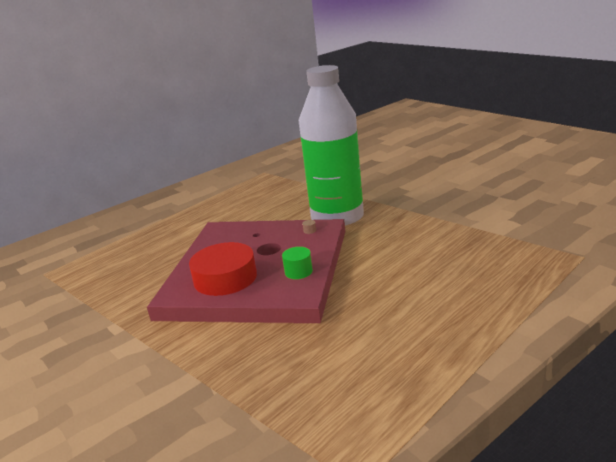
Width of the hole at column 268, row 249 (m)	0.023
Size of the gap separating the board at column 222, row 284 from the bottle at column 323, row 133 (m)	0.011
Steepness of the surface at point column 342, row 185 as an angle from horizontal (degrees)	90
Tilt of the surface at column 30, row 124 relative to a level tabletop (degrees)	90
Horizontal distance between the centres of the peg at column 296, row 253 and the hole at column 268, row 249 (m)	0.055
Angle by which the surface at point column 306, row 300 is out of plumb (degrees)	90
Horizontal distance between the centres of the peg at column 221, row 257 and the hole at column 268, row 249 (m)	0.057
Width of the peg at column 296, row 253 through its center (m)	0.024
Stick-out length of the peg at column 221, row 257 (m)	0.020
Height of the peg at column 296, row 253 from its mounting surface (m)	0.018
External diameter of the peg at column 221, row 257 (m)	0.055
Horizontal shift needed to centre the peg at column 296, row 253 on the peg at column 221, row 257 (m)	0.064
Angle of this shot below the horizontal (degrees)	27
